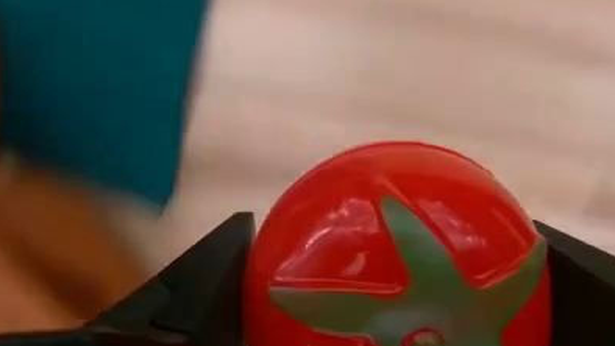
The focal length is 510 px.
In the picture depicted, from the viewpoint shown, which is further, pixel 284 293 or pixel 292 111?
pixel 292 111

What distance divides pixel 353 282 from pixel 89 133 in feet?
0.640

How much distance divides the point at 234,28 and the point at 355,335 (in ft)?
0.524

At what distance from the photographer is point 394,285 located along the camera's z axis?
74 millimetres

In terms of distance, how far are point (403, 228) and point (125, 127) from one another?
0.185 meters

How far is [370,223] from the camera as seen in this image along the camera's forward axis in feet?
0.249

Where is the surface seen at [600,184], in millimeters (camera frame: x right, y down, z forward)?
(113, 5, 188)

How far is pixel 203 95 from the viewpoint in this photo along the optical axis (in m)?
0.219

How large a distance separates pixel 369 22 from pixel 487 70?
0.160ft

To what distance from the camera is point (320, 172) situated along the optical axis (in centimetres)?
8.7

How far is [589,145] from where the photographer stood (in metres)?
0.185

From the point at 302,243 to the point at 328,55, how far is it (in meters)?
0.136

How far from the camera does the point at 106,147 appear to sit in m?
0.236

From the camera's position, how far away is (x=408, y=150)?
3.42 inches

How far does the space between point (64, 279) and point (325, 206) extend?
6.24 inches

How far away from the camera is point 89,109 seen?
23.3 cm

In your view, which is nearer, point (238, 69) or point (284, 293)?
point (284, 293)

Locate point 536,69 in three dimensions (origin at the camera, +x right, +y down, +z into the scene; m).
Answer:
(0.085, -0.039, 0.182)

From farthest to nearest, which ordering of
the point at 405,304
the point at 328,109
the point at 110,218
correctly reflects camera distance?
the point at 110,218 → the point at 328,109 → the point at 405,304

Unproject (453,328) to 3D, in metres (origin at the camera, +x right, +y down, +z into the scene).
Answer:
(0.022, 0.023, 0.075)

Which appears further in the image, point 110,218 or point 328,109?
point 110,218

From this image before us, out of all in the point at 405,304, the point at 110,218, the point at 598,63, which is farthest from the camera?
the point at 110,218

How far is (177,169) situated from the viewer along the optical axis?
0.231 meters
